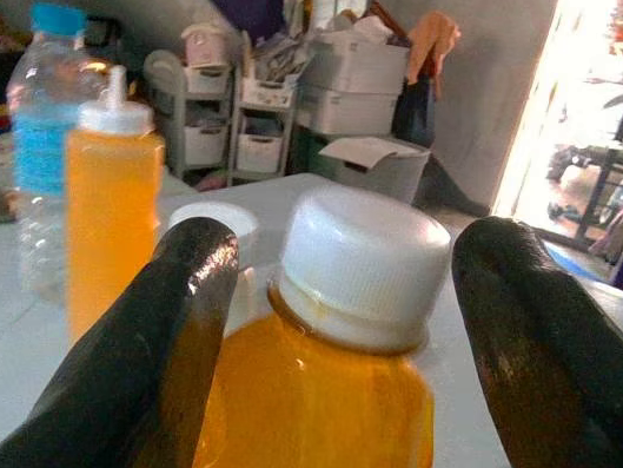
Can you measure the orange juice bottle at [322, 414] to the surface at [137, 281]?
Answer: I'd say 40 mm.
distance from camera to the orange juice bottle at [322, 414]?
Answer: That's 86 mm.
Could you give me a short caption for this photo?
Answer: A gripper reaches around a white-capped bottle of orange liquid in a cluttered room.
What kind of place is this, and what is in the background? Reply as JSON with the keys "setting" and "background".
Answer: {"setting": "cluttered indoor room", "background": ["storage shelves", "stacked bins", "bright doorway"]}
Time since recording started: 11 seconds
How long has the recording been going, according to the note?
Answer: The recording has been going for 11 seconds.
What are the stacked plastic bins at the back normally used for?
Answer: Storing household items
